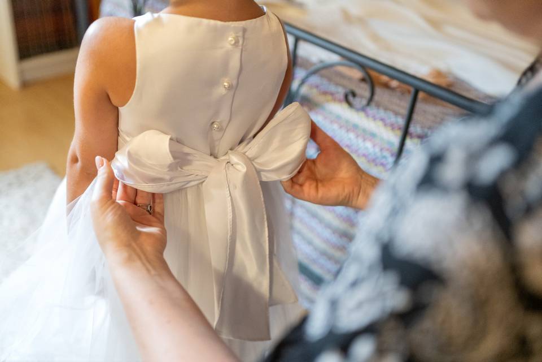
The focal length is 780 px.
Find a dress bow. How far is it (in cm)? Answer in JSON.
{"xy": [228, 208], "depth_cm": 101.9}
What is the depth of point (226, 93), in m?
0.964
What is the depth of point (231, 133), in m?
1.020
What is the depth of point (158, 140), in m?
0.938
